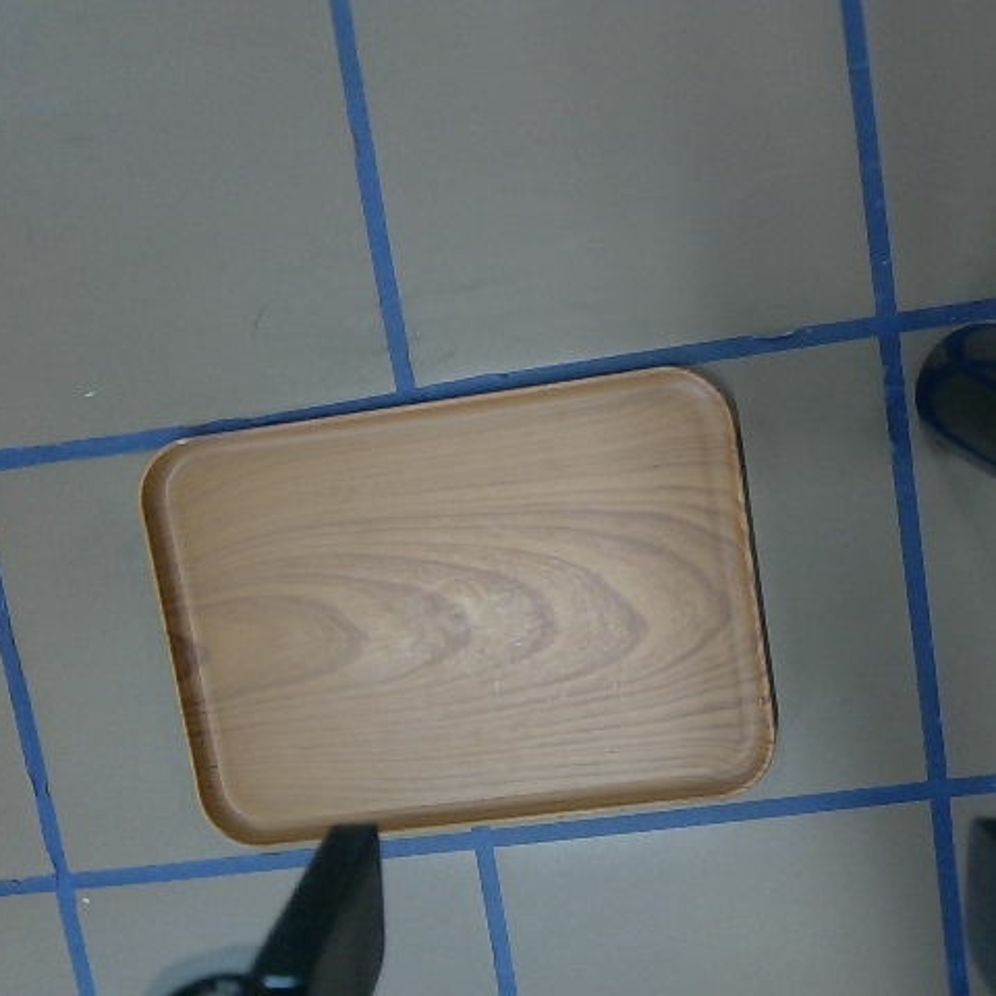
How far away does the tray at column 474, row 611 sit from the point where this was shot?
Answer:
I'd say 50 cm.
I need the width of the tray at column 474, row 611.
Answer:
Maybe 31 cm.
